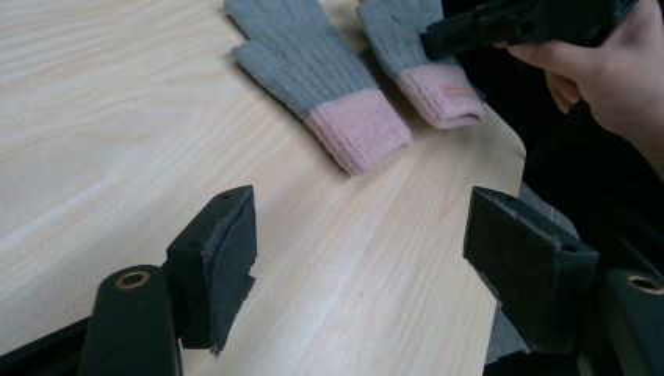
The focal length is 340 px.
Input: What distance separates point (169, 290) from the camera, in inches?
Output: 3 inches.
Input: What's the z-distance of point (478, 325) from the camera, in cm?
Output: 22 centimetres.
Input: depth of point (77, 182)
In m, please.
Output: 0.15 metres.
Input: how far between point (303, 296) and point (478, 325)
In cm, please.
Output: 13 centimetres.
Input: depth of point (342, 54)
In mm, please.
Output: 268 millimetres.
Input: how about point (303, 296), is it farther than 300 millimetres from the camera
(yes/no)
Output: No.
